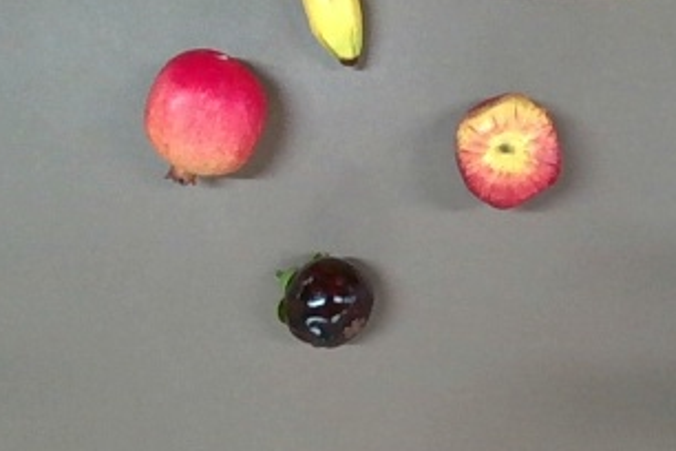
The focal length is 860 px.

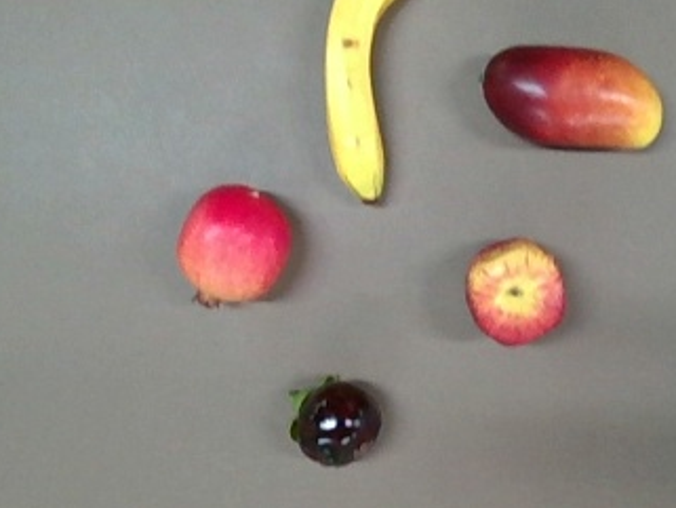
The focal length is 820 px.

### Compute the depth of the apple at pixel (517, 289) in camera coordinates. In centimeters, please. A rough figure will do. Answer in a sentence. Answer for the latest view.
The camera is 53 cm from the apple at pixel (517, 289).

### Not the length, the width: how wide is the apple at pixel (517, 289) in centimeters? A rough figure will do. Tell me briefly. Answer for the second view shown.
Around 6 cm across.

